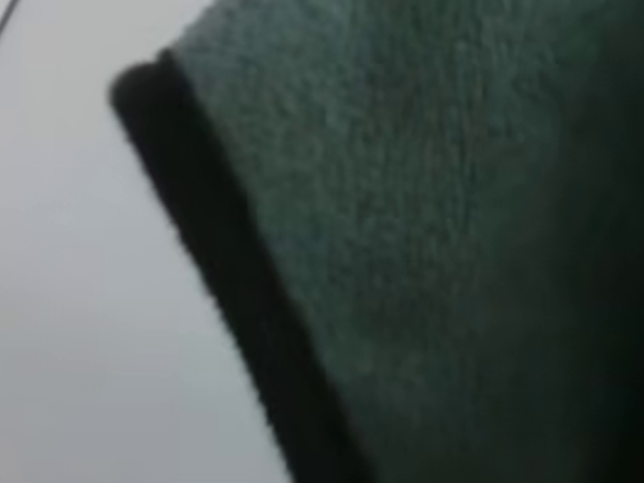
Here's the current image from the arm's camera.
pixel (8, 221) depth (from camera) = 84 cm
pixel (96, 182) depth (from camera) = 85 cm
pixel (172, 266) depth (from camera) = 84 cm
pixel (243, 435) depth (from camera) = 81 cm
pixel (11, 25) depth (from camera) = 86 cm
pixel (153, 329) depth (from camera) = 83 cm
